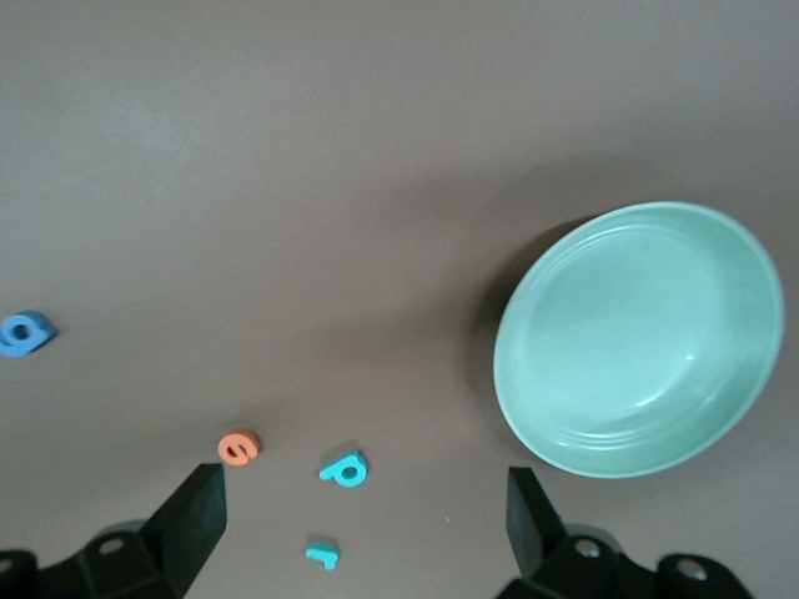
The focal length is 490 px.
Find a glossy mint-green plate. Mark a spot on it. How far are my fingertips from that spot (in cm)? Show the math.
Where the fingertips would meet: pixel (370, 477), depth: about 16.4 cm
Glossy mint-green plate: pixel (639, 337), depth: about 34.2 cm
Forward = object depth - fingertip depth = 34.2 - 16.4 = 17.8 cm
Right of the fingertips: about 18.0 cm
Down from the fingertips: about -3.4 cm
Distance = sqrt(forward^2 + right^2 + down^2) = sqrt(17.8^2 + 18.0^2 + (-3.4)^2) = 25.5 cm
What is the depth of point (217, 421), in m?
0.341
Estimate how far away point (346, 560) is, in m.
0.388
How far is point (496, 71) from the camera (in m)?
0.287
